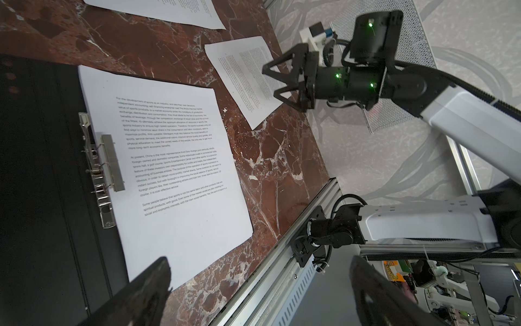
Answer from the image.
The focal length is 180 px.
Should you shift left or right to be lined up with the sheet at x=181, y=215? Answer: Left
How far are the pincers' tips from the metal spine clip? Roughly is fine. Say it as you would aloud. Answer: Twenty-five centimetres
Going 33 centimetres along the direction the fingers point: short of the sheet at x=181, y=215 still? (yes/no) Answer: No
